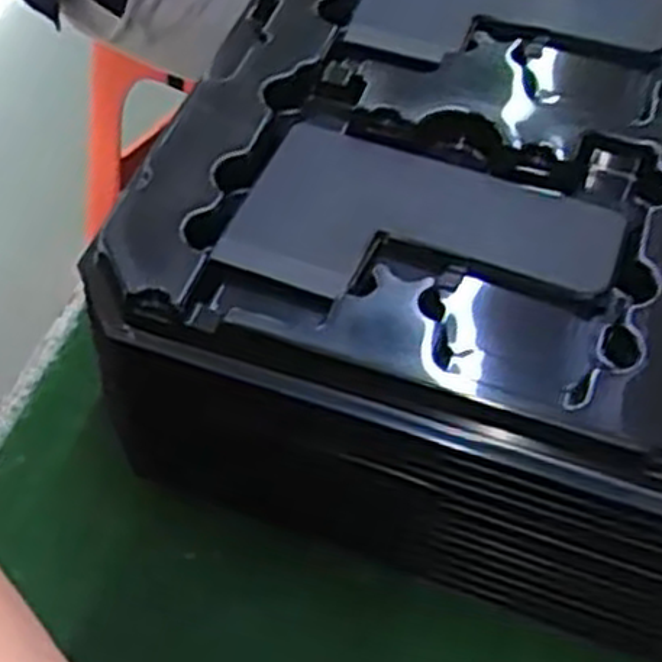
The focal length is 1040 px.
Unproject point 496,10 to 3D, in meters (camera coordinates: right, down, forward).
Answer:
(0.053, -0.103, 0.333)

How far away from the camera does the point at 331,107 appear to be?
1.003 ft

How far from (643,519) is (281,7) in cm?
18.6

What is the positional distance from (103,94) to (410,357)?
2.736 ft

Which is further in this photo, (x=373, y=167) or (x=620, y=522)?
(x=373, y=167)

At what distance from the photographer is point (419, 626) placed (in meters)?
0.29

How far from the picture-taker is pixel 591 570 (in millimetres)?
260

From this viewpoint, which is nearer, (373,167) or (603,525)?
(603,525)

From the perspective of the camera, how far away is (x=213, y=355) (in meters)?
0.25

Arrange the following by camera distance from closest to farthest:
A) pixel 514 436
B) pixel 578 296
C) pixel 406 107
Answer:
pixel 514 436
pixel 578 296
pixel 406 107

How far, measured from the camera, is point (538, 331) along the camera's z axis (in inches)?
10.32

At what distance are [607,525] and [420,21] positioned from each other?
0.17m

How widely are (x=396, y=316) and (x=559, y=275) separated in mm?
48

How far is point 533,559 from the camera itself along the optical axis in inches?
10.49

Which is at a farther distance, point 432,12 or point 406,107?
point 432,12

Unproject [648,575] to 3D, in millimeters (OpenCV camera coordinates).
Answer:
(74, 57, 254)

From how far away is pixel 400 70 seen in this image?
1.022 feet

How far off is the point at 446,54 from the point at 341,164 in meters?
0.06

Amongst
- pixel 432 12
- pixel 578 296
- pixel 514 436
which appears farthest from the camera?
pixel 432 12

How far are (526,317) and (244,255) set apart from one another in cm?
7.3

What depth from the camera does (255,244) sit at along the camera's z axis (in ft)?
0.87

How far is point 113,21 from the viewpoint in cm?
81.3

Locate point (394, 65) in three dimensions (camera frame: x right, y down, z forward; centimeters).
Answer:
(1.9, -8.0, 31.4)
